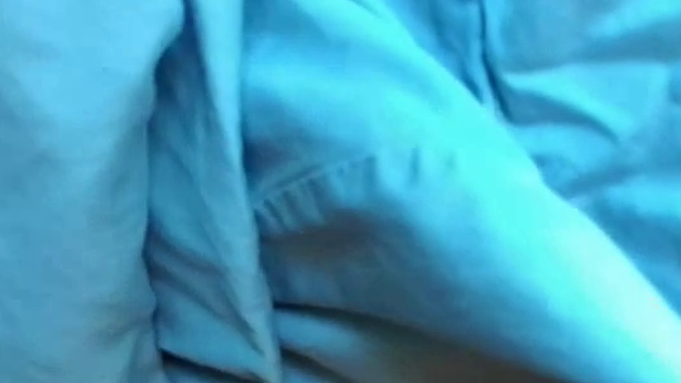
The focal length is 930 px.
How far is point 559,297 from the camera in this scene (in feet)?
0.431

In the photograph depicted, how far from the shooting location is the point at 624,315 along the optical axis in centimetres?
12.9

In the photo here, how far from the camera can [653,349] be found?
12.8cm

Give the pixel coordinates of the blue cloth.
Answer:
[401, 128]

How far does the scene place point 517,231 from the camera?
0.136m

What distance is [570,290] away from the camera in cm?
13.1

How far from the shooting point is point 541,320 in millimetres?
133
